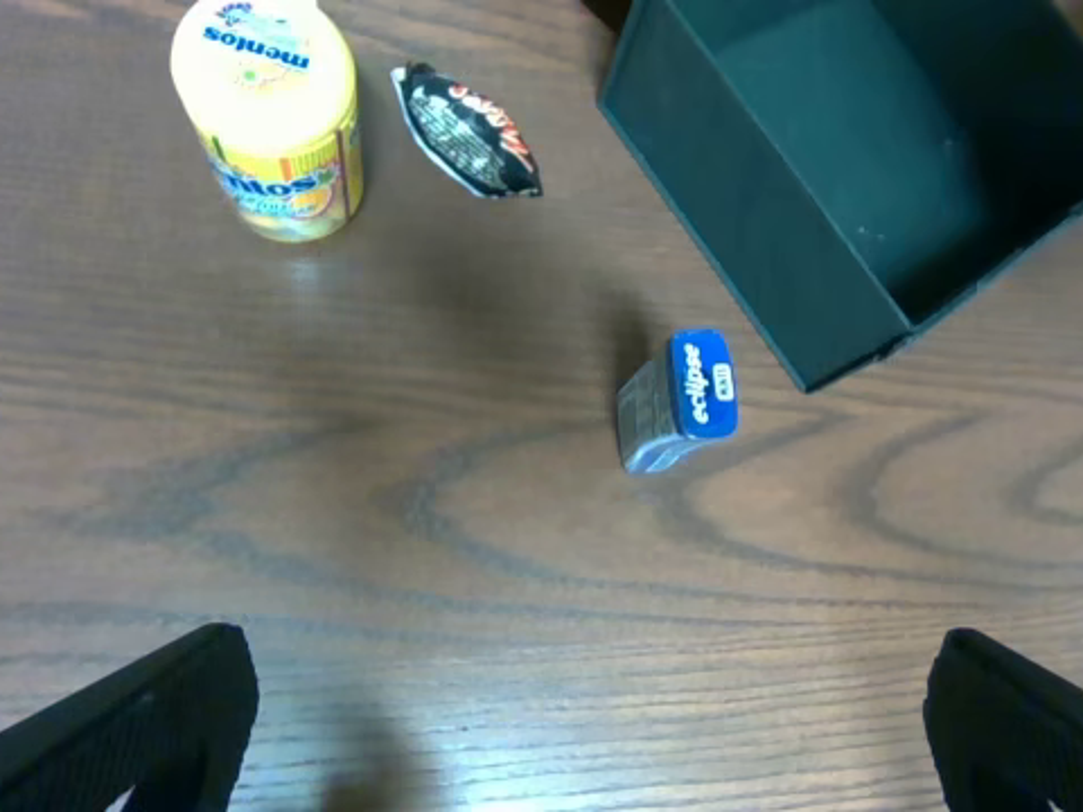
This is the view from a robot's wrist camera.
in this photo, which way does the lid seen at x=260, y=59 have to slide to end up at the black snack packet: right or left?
right
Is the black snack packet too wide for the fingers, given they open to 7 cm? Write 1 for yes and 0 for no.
0
